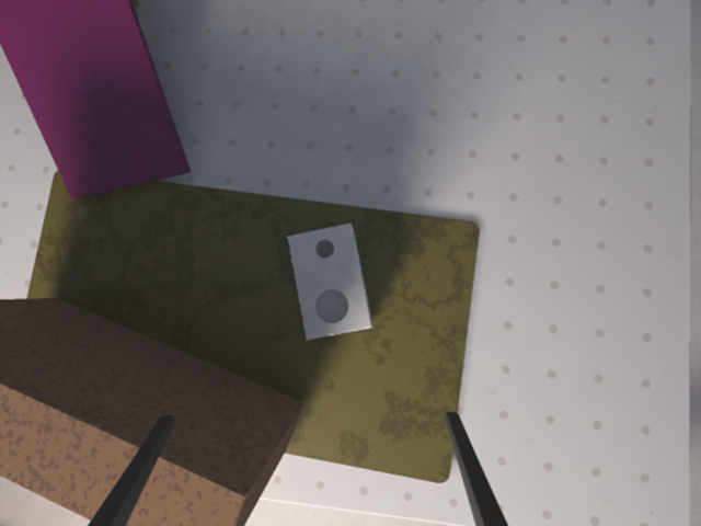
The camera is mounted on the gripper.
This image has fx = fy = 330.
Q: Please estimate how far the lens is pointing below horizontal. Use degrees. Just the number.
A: 84
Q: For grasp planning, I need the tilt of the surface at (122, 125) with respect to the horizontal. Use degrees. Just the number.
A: 22
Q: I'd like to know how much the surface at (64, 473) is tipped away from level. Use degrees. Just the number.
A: 0
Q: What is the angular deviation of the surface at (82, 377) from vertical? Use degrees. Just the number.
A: 0
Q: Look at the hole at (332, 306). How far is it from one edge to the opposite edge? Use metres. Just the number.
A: 0.02
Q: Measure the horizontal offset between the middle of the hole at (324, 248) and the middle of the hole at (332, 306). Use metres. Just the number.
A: 0.04
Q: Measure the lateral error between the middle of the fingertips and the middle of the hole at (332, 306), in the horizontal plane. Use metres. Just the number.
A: 0.04
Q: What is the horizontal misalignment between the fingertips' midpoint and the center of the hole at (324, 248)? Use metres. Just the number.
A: 0.08
